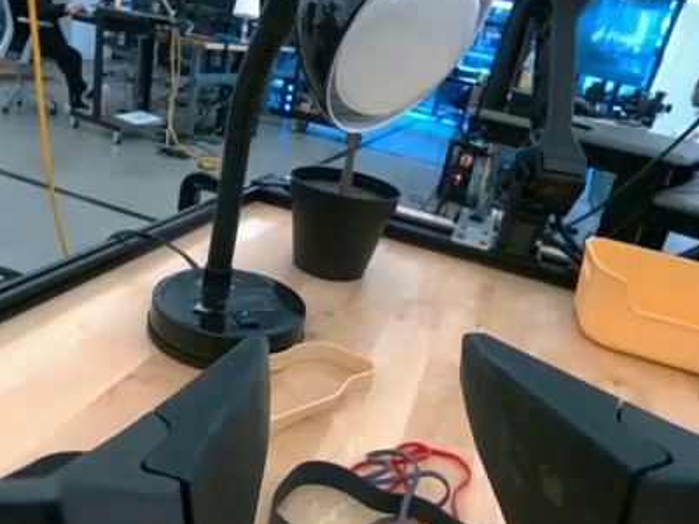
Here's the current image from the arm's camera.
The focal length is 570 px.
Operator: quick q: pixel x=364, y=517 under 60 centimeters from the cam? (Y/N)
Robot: Y
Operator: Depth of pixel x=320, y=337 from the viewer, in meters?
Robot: 0.487
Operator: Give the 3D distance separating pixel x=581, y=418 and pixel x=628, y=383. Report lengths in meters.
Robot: 0.516
